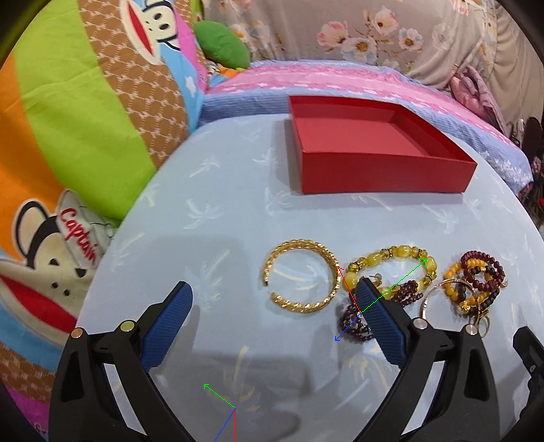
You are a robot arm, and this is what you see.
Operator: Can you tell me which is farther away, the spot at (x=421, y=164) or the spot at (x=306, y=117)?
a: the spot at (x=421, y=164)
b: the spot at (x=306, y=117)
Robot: b: the spot at (x=306, y=117)
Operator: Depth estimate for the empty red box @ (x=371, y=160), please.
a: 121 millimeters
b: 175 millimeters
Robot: b: 175 millimeters
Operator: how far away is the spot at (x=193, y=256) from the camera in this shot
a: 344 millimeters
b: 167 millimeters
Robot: b: 167 millimeters
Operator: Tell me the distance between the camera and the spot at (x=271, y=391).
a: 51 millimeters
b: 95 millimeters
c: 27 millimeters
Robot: b: 95 millimeters
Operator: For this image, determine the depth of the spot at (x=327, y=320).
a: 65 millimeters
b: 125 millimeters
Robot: b: 125 millimeters
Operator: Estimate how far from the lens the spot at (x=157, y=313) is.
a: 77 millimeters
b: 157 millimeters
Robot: a: 77 millimeters
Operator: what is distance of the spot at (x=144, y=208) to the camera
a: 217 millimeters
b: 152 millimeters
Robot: a: 217 millimeters
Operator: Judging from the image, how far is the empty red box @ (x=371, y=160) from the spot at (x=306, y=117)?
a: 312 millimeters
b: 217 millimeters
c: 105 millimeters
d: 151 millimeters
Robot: b: 217 millimeters
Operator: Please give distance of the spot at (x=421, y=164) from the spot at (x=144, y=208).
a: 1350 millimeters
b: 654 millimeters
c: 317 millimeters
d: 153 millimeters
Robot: c: 317 millimeters
